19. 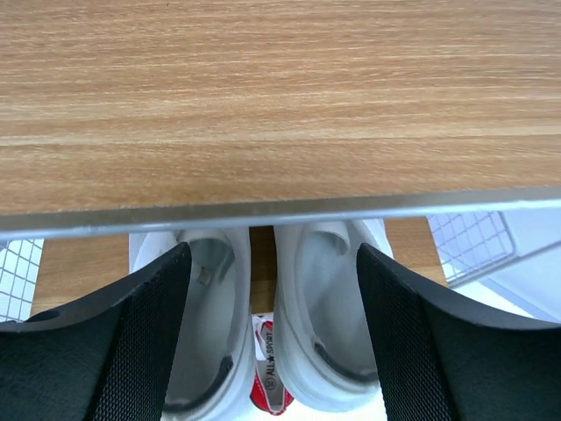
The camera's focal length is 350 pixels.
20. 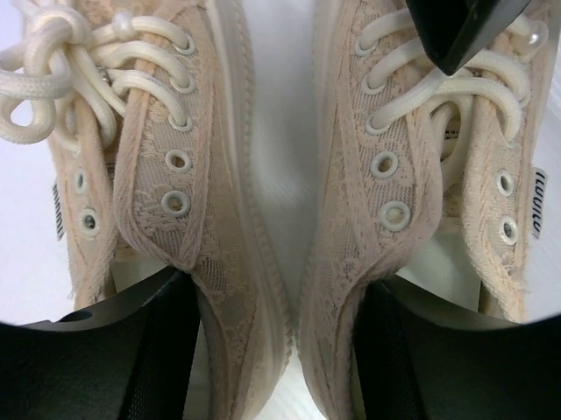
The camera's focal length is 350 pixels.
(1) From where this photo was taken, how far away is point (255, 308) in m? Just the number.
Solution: 0.117
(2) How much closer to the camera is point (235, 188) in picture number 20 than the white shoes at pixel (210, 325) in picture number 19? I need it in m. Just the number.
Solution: 0.035
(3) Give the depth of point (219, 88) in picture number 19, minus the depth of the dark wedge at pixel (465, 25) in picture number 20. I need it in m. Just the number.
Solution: 0.029
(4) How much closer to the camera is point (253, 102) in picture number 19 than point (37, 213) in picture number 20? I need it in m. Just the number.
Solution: 0.092
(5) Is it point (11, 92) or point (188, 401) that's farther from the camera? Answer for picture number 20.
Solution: point (188, 401)
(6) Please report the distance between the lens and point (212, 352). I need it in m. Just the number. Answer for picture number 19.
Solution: 0.158
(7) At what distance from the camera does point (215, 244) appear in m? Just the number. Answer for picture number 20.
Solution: 0.113
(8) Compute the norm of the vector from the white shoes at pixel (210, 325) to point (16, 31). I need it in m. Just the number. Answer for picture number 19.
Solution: 0.134
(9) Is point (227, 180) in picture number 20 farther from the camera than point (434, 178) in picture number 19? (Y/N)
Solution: Y
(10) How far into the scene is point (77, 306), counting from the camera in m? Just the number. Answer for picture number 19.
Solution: 0.083
